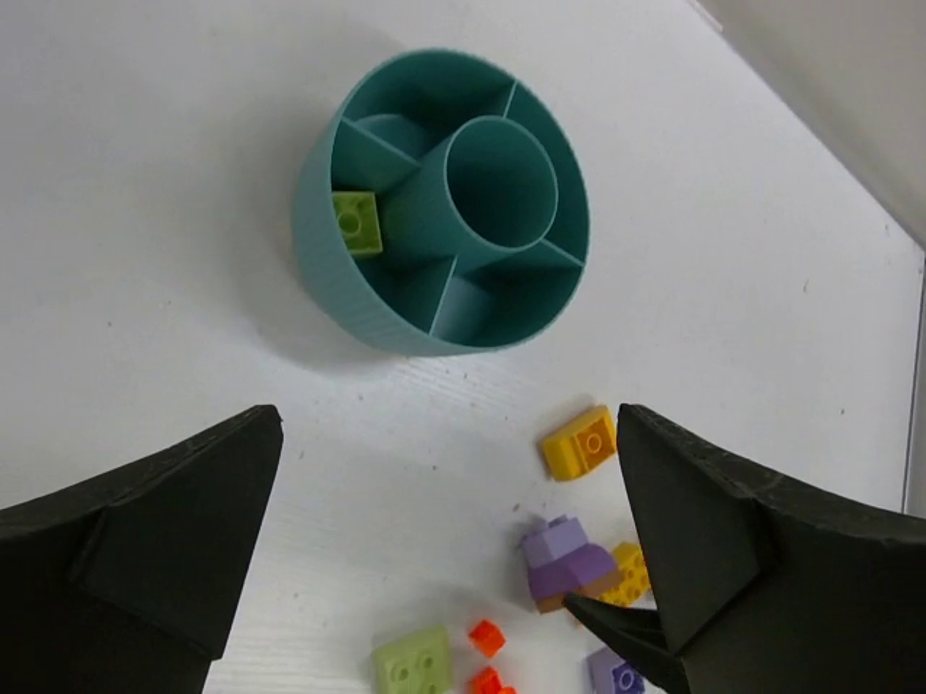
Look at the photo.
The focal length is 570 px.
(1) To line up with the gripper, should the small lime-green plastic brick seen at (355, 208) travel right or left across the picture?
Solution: right
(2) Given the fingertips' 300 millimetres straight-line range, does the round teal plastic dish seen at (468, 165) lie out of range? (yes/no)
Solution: No
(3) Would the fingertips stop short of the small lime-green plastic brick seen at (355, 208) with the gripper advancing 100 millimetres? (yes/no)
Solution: Yes
